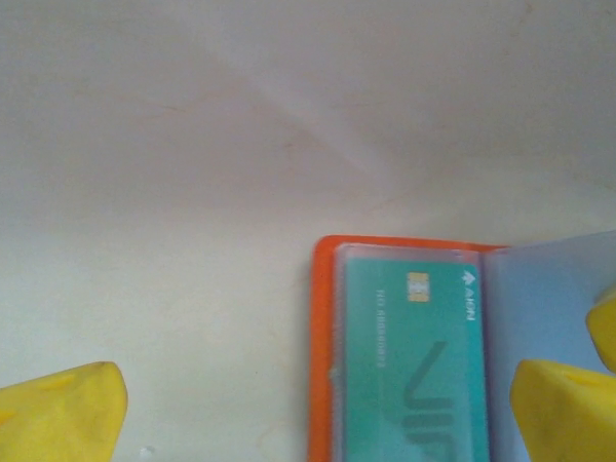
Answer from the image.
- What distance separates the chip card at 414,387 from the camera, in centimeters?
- roughly 14.4cm
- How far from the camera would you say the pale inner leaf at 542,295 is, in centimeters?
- roughly 15.2cm
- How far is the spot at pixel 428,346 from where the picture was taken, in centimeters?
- roughly 14.8cm
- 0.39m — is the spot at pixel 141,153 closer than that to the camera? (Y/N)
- Y
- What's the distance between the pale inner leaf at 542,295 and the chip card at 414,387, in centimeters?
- roughly 6.1cm
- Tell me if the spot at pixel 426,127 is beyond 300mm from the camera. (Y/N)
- N
